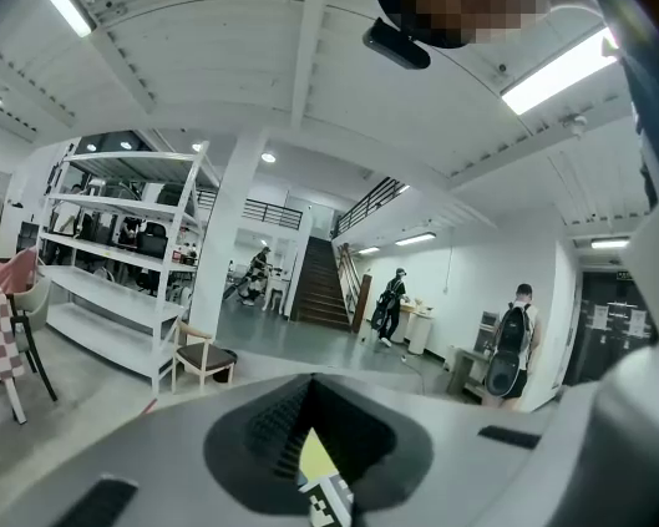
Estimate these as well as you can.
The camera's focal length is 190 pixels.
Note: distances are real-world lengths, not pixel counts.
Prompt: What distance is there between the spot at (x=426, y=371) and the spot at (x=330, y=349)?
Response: 1.38 metres

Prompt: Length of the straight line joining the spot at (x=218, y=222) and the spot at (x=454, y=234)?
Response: 3.84 metres

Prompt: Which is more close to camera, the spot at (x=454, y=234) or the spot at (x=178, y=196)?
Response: the spot at (x=178, y=196)

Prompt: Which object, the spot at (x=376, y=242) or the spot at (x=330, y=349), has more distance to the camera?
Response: the spot at (x=376, y=242)

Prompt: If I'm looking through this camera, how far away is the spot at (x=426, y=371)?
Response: 2.21 metres

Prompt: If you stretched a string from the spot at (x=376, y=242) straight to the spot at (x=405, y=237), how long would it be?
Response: 0.72 metres

